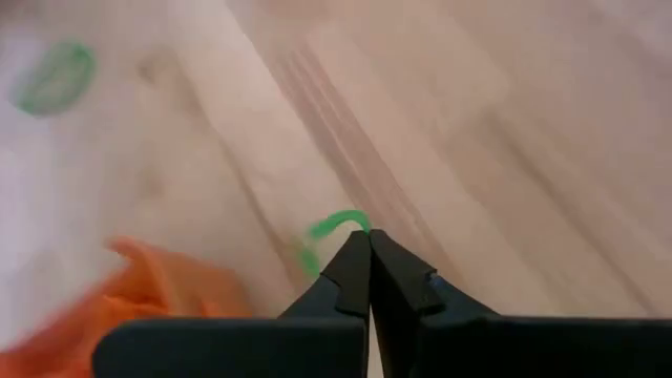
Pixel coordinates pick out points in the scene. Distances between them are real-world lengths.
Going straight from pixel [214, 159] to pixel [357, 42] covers 10.1 cm.
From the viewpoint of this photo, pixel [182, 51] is 21.8 cm away.
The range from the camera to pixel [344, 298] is 6.4 cm.
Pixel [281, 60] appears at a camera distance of 19.2 cm.
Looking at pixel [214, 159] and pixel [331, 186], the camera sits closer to pixel [331, 186].
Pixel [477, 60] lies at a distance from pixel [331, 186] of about 9.0 cm.
